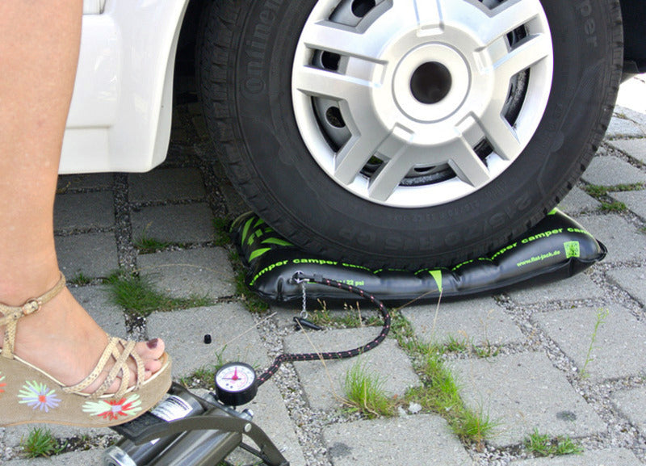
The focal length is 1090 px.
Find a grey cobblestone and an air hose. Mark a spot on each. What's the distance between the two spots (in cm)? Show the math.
Grey cobblestone: pixel (525, 398), depth ≈ 141.6 cm
Air hose: pixel (335, 354), depth ≈ 146.0 cm
Difference in the image plane ≈ 25.1 cm
Depth difference = 146.0 - 141.6 = 4.4 cm
Total distance = √(difference in the image plane² + depth difference²) = √(25.1² + 4.4²) = 25.5 cm
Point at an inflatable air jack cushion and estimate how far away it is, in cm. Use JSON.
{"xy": [386, 284], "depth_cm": 159.8}
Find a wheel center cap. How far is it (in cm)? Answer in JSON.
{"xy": [431, 82], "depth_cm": 152.5}
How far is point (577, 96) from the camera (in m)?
1.584
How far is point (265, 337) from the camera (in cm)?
152.6
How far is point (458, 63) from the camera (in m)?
1.518
